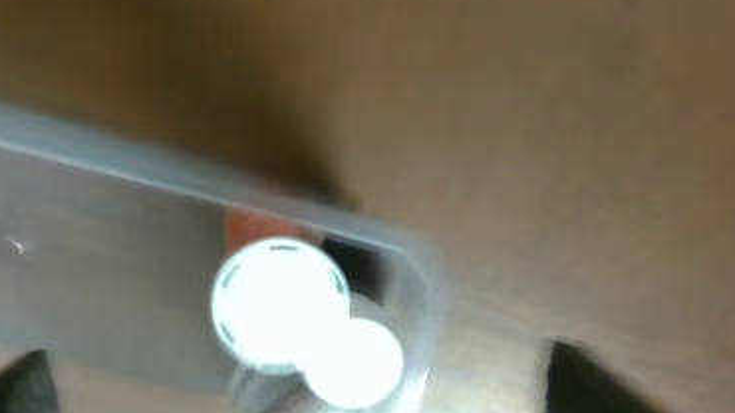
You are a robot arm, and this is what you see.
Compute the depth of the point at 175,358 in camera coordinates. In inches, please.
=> ~11.8 in
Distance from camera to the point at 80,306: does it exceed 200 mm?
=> yep
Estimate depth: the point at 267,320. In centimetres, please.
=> ~19.1 cm
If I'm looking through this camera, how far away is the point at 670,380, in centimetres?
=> ~35.3 cm
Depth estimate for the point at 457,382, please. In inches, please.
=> ~13.0 in
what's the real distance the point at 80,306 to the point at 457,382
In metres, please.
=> ~0.184 m
